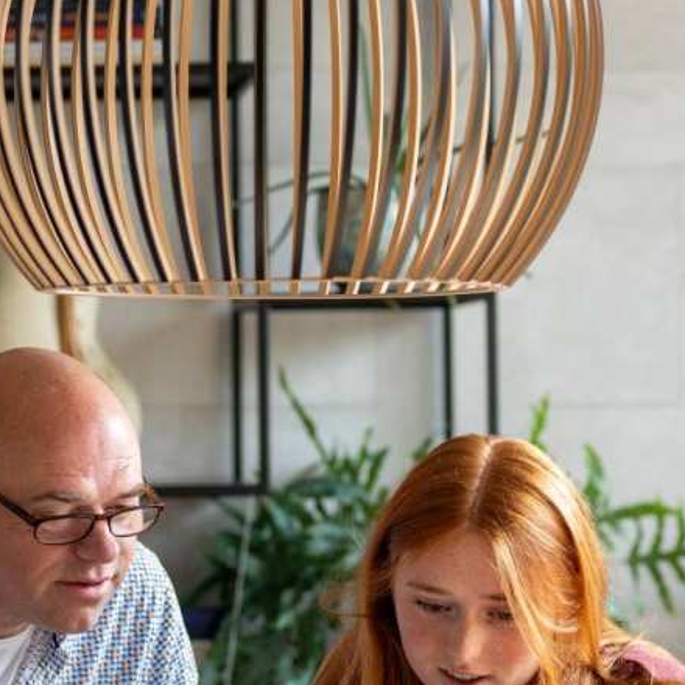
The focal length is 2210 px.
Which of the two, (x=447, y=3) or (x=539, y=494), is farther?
(x=539, y=494)

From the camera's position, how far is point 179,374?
4112 mm

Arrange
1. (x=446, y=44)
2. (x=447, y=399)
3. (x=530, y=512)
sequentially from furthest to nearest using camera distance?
(x=447, y=399) → (x=530, y=512) → (x=446, y=44)

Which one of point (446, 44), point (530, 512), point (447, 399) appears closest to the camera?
point (446, 44)

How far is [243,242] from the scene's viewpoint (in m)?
3.83

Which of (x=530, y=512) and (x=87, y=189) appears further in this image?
(x=530, y=512)

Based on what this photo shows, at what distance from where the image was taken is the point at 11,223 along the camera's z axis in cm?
171

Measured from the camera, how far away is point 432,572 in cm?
212

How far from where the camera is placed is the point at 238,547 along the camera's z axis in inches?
156

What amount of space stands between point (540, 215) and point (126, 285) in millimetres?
321

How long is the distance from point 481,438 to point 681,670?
0.30 meters

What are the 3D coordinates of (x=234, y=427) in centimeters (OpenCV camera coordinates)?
(-20, 16, 406)

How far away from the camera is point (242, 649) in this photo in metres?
3.83

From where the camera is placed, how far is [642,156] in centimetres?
416

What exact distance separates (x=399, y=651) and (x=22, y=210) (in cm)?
72

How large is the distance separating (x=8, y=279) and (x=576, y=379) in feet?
3.59

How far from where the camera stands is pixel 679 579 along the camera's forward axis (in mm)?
4065

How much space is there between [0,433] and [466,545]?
1.70ft

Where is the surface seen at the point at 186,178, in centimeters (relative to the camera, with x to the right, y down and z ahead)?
(-11, -11, 153)

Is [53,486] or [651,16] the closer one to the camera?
[53,486]

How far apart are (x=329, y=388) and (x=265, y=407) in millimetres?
195

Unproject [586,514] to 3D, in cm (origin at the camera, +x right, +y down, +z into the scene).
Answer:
(24, 17, 222)

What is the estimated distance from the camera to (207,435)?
13.4 ft
